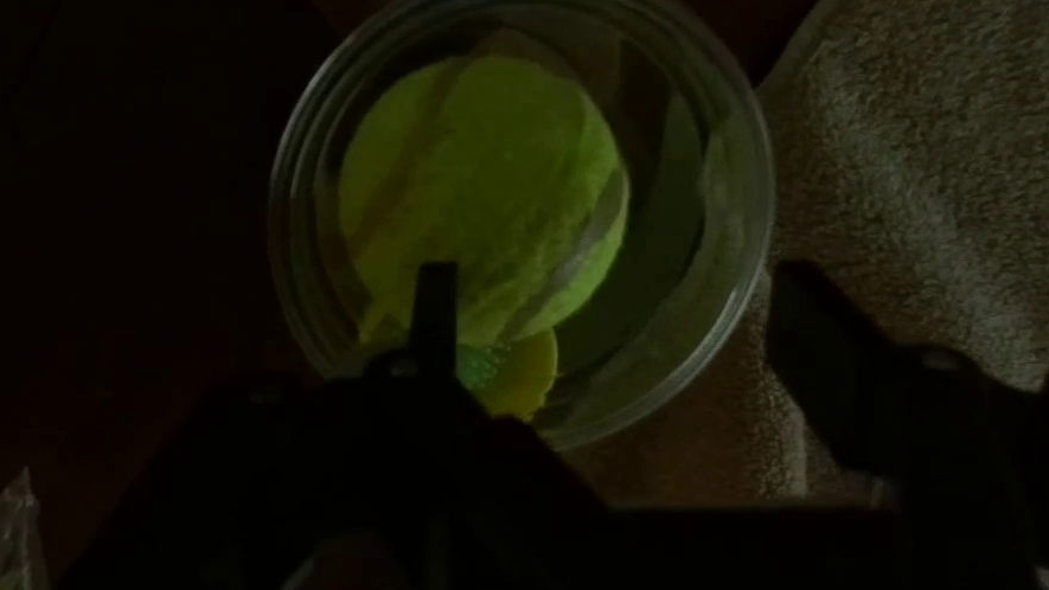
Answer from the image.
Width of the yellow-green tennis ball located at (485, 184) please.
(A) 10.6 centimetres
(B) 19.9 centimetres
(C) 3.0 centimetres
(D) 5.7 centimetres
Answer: (D) 5.7 centimetres
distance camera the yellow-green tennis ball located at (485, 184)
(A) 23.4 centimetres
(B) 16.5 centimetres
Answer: (B) 16.5 centimetres
